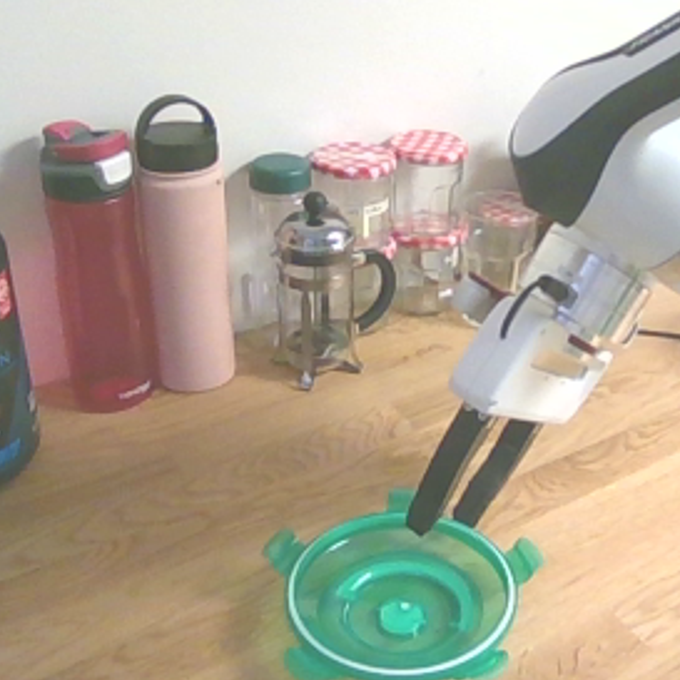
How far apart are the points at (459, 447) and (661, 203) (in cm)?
21.8
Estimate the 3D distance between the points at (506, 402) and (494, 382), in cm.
3.3
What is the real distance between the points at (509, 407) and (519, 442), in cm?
10.1
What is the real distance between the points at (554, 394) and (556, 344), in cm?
6.4
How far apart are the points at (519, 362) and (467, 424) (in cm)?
6.5
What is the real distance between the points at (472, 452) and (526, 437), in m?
0.10
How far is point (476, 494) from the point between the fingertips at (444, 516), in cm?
4.4
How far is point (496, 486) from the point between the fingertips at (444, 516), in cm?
5.2
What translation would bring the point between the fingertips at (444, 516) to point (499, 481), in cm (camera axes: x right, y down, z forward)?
4.0, -1.8, 3.3
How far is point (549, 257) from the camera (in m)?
0.69
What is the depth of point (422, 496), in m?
0.67
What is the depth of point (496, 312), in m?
0.63
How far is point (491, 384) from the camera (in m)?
0.62
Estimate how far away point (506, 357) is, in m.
0.62
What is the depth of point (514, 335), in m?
0.62
